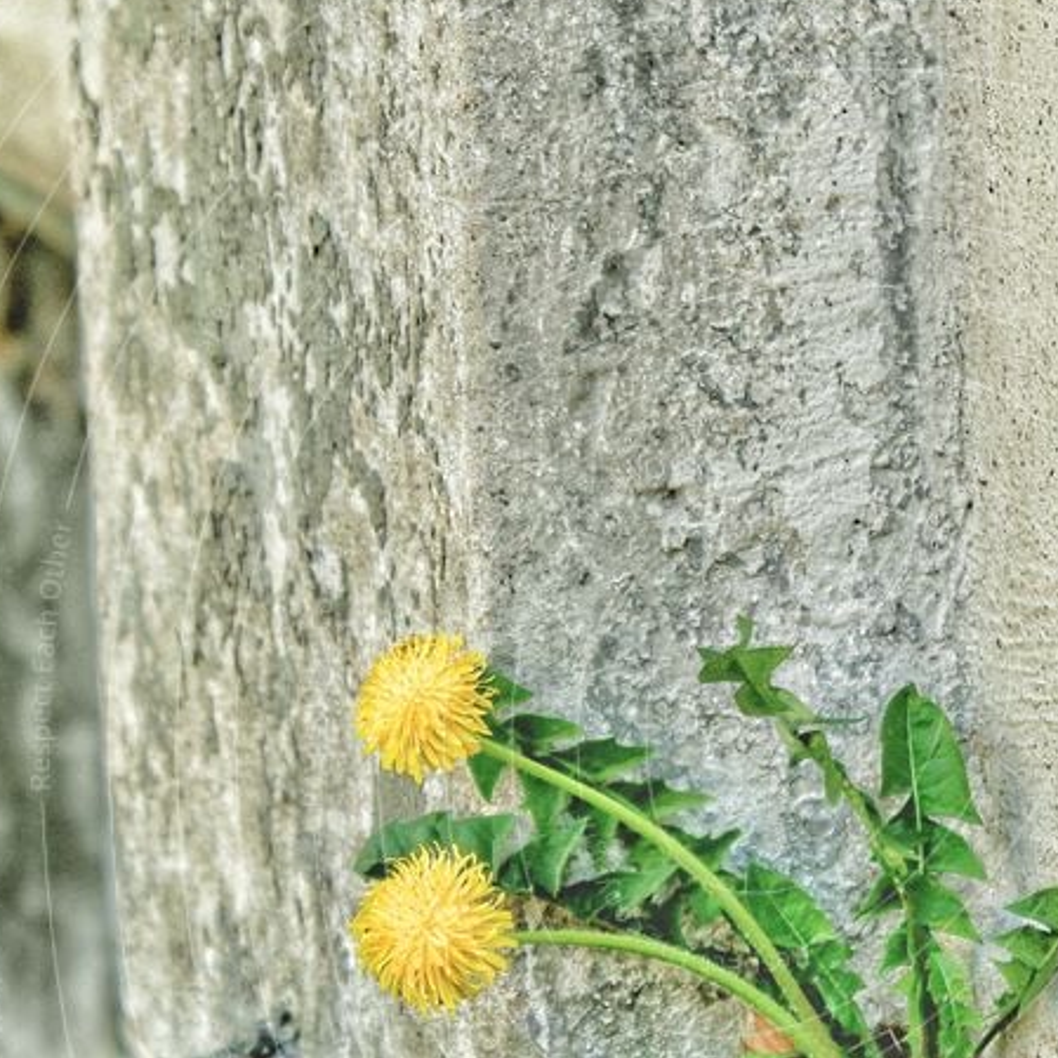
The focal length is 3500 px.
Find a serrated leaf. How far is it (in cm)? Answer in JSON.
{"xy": [439, 835], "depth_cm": 94.5}
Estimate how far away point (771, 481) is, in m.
0.960
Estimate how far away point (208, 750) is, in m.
1.144
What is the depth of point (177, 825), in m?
1.181
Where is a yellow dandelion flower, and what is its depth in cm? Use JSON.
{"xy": [434, 929], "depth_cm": 88.1}
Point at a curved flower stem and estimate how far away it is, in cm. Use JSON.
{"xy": [738, 922], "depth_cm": 93.0}
